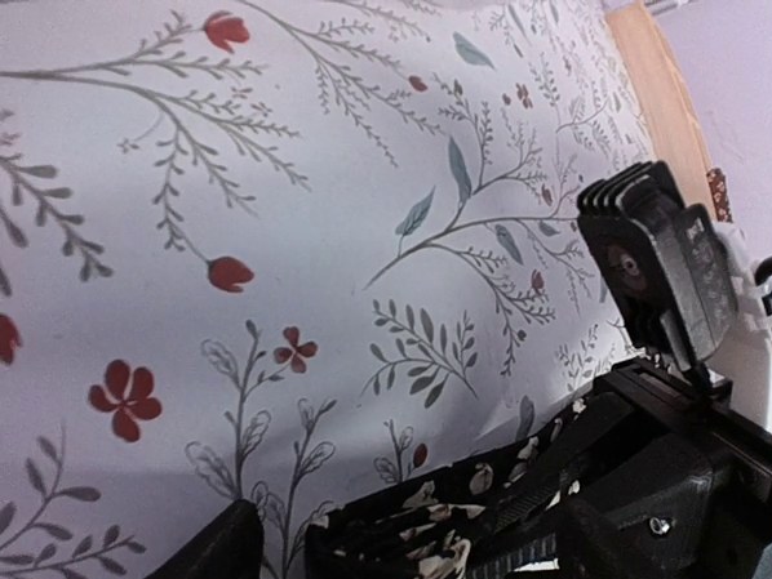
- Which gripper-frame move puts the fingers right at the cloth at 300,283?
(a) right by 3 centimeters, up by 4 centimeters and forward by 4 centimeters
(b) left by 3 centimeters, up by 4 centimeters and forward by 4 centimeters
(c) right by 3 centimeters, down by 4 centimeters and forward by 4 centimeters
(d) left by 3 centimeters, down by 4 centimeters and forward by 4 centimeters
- b
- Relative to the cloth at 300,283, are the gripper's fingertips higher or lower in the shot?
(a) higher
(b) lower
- b
